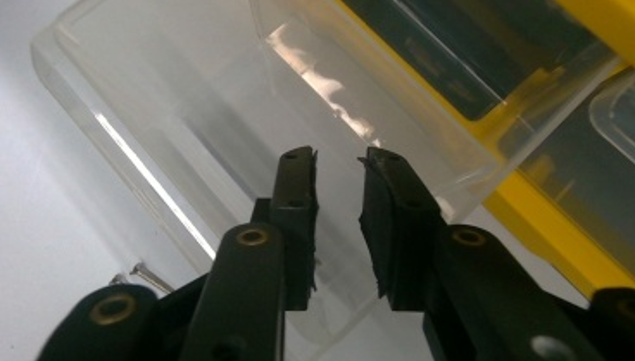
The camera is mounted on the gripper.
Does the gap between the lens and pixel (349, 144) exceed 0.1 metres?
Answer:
Yes.
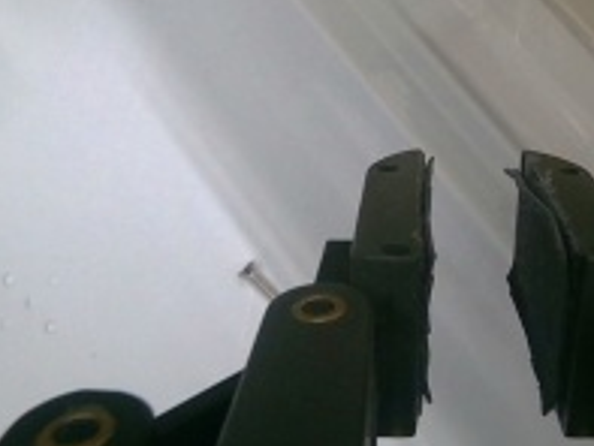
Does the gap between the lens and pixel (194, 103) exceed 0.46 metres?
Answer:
No.
